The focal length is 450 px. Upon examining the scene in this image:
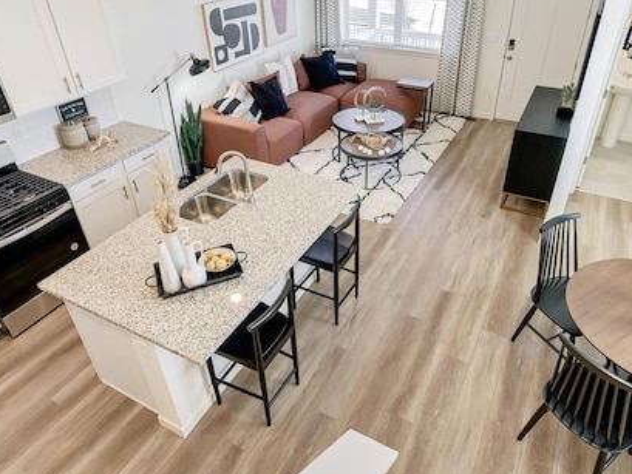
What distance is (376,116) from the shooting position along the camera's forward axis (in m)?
5.13

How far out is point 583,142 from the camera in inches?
153

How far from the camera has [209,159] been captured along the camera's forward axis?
17.5ft

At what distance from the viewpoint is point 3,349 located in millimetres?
3375

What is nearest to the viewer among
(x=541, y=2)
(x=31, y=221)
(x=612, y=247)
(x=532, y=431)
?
(x=532, y=431)

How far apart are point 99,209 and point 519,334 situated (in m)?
3.41

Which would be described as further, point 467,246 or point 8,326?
point 467,246

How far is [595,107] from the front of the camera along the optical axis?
3731mm

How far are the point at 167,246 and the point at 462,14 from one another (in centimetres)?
530

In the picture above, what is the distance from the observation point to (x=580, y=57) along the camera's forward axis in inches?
215

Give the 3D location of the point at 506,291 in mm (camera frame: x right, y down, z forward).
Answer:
(1544, 431, 3630)

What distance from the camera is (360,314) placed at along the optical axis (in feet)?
11.5

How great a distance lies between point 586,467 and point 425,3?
580 centimetres

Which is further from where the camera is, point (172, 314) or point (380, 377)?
point (380, 377)

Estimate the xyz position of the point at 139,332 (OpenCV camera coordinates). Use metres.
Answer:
(-0.84, 0.45, 2.27)

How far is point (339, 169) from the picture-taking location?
528cm

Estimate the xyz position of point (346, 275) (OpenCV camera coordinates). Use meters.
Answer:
(0.27, 0.32, 3.85)

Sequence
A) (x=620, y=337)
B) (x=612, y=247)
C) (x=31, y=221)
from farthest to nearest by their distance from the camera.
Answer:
(x=612, y=247) > (x=31, y=221) > (x=620, y=337)

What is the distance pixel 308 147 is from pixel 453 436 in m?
3.94

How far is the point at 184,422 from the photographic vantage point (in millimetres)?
2747

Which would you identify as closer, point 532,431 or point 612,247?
point 532,431

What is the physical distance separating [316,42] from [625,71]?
4272mm

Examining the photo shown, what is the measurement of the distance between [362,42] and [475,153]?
2.62m
